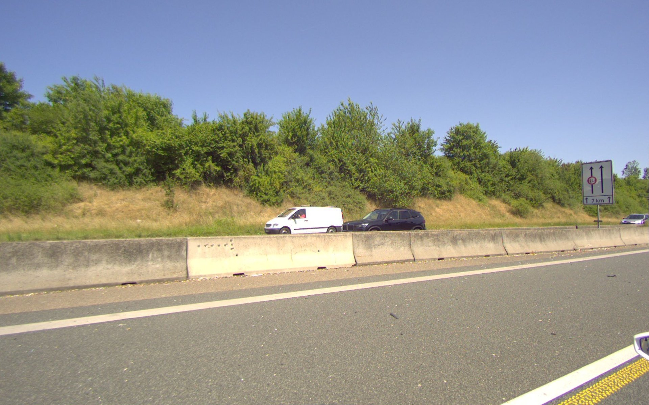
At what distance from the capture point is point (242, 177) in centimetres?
3300

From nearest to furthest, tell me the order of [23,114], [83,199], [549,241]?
[549,241] < [83,199] < [23,114]

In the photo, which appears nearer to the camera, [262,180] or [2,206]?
[2,206]

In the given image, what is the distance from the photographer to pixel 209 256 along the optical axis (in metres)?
6.94

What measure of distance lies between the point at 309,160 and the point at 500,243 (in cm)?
2822

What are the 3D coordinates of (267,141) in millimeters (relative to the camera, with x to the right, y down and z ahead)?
(-6156, -6388, 34597)

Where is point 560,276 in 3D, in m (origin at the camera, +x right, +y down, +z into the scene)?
(5.20, 1.54, 7.40)

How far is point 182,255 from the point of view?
668 cm

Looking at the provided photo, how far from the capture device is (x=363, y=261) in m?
8.70

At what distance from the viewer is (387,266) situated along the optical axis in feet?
26.8

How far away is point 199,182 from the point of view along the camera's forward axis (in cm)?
3101

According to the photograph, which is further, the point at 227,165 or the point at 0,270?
the point at 227,165

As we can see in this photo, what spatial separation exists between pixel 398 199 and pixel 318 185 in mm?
10334

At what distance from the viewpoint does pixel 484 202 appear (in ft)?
171

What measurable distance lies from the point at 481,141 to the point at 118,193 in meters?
54.3

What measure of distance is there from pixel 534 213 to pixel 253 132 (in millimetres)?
47049

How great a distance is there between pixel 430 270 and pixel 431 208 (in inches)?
1471

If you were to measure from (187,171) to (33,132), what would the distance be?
14.1 metres

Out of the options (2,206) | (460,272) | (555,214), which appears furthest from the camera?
(555,214)

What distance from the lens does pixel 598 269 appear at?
27.6 ft

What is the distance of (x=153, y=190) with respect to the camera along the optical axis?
91.8ft

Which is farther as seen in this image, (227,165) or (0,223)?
(227,165)

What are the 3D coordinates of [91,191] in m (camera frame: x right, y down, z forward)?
(-18.00, -1.02, 25.37)
